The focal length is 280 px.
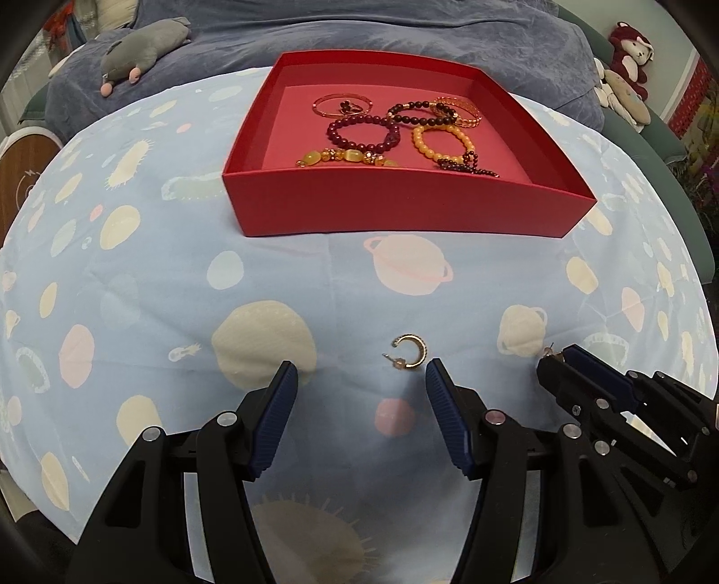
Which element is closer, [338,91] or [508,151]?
[508,151]

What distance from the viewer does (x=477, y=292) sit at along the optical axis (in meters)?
0.151

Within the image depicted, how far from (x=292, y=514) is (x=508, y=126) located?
0.354 metres

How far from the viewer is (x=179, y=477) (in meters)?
0.058

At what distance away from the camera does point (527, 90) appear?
618 mm

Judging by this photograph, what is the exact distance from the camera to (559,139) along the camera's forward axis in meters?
0.276

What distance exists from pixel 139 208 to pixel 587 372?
32.4 centimetres

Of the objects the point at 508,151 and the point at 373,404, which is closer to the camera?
the point at 373,404

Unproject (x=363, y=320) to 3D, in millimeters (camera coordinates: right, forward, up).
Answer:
(2, 138, -14)

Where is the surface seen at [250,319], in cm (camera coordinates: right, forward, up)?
(-5.6, 13.3, -1.4)

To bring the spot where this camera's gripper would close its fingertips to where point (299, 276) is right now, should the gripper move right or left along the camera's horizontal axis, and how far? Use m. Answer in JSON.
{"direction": "left", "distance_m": 0.032}

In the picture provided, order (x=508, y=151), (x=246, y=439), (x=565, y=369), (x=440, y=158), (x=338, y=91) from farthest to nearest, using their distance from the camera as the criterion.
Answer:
(x=338, y=91)
(x=508, y=151)
(x=440, y=158)
(x=565, y=369)
(x=246, y=439)

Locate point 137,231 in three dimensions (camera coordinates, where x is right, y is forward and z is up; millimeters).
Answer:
(-164, 152, 45)

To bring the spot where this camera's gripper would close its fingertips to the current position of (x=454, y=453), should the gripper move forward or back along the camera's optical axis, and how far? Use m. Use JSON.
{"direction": "back", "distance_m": 0.057}

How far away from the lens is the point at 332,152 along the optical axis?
185 millimetres

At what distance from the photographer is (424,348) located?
132 mm

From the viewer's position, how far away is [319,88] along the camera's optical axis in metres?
0.252

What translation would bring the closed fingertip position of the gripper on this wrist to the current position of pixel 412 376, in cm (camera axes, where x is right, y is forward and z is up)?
(2.5, -0.2, -0.6)

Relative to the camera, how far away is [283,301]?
0.456 ft

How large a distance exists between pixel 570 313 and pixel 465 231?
9.5 cm

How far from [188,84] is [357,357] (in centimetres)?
47.6

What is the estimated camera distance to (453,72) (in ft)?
0.805

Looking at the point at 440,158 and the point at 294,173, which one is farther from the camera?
the point at 440,158

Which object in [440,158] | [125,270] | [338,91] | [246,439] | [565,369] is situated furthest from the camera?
[338,91]

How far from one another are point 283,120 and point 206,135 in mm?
79

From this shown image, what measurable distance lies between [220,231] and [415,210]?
4.65 inches

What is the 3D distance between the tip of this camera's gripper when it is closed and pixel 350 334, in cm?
1.6
